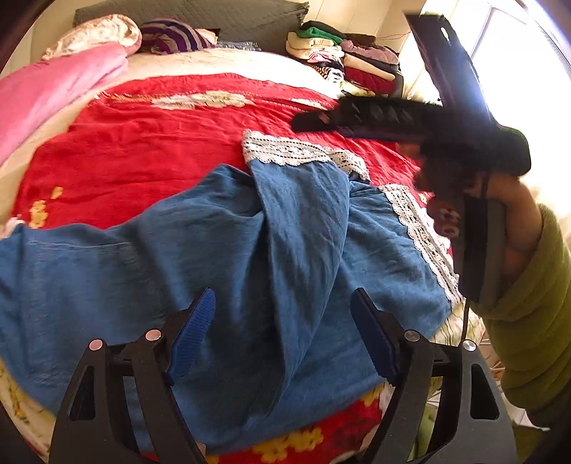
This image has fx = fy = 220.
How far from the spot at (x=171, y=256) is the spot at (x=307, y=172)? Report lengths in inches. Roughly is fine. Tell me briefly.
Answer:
Taking depth into account, the spot at (x=307, y=172) and the spot at (x=171, y=256) are 7 in apart.
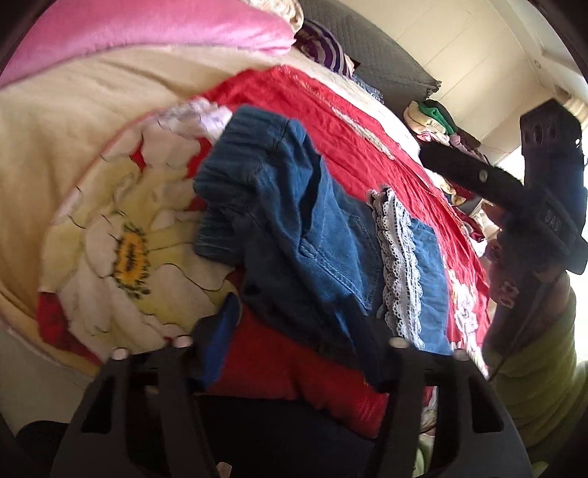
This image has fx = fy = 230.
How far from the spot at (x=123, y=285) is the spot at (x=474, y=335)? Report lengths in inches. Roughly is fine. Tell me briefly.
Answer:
Taking depth into account, the spot at (x=474, y=335) and the spot at (x=123, y=285) are 23 in apart.
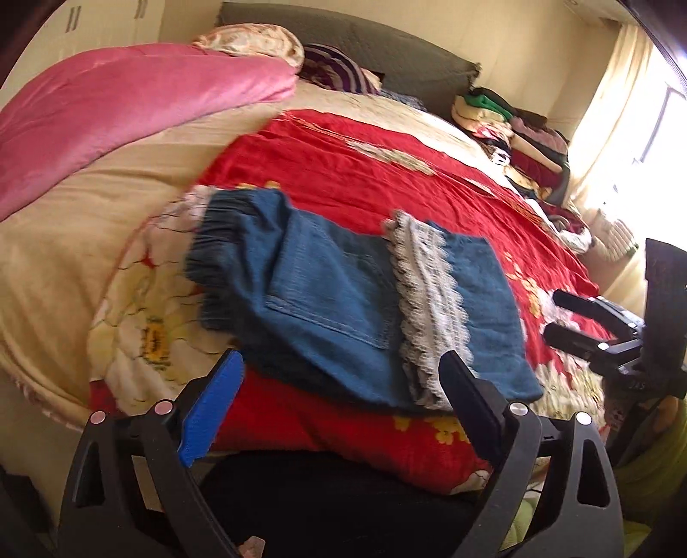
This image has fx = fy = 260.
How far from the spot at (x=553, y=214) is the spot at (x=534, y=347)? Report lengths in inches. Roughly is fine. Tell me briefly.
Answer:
Taking depth into account, the spot at (x=534, y=347) and the spot at (x=553, y=214) are 68 in apart.
